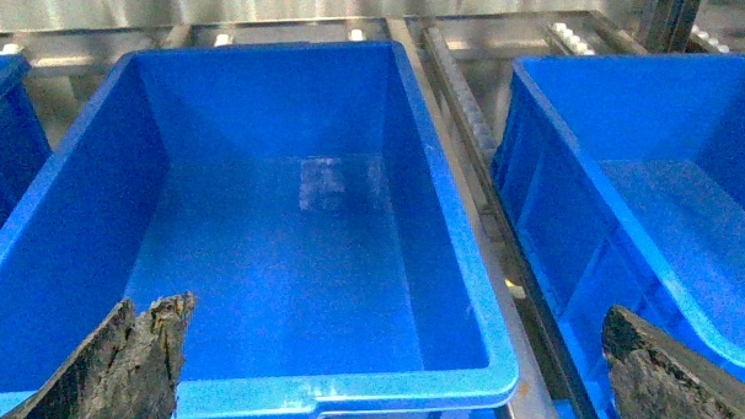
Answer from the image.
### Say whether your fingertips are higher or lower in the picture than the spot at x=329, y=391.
higher

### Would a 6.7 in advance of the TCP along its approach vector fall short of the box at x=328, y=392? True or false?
false

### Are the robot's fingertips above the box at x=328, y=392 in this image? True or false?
true

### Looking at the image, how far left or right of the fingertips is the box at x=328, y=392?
2.1 cm to the left

